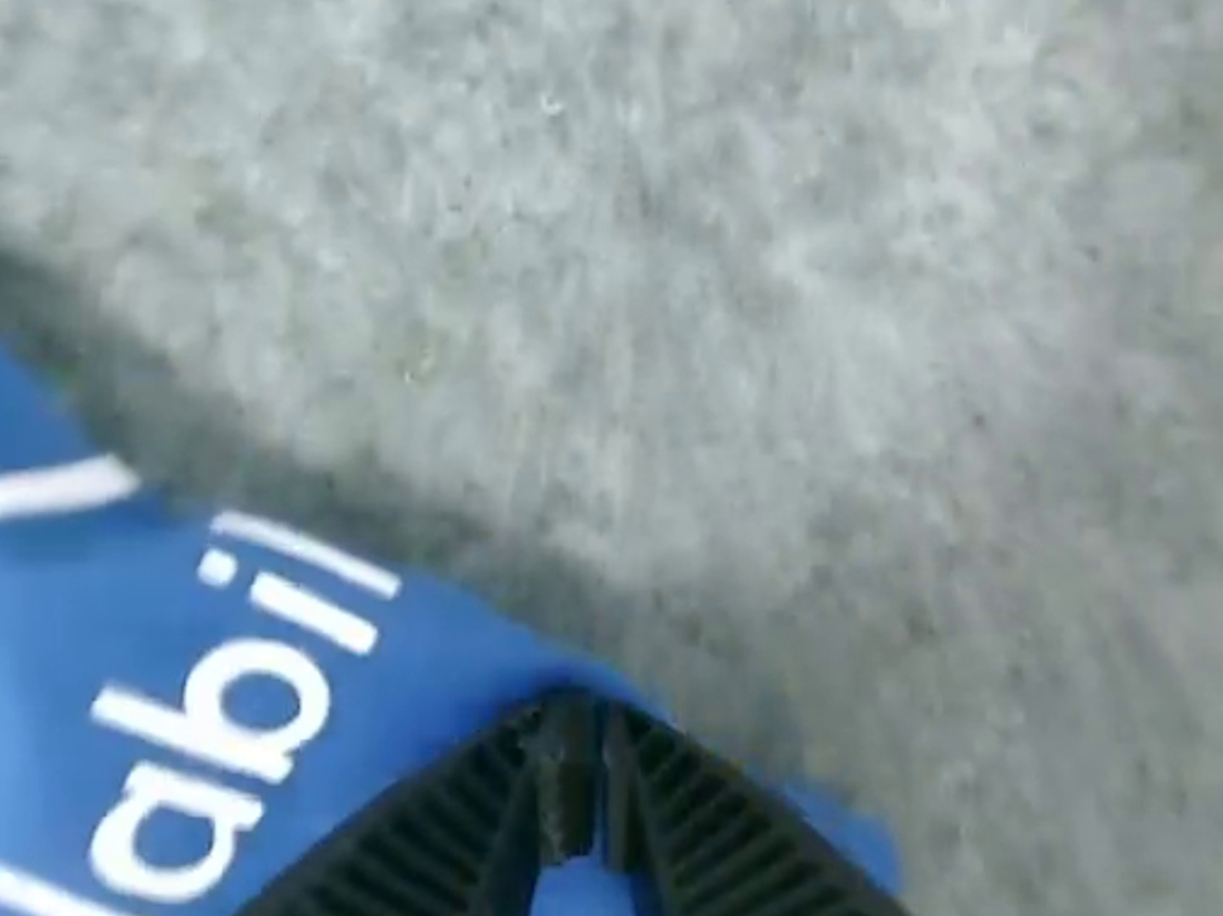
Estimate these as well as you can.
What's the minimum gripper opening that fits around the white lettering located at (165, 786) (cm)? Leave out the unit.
1.3
